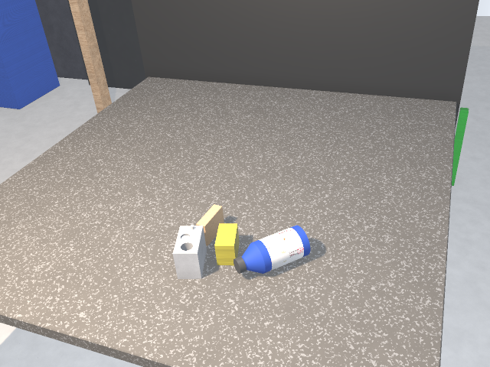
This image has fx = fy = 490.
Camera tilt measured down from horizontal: 33°
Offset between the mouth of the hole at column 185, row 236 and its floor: 0.4 cm
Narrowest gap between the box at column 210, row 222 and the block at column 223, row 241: 2.1 cm
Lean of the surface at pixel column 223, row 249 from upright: 2°
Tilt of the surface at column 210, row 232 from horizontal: 90°
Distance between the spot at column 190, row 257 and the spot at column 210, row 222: 11.8 cm
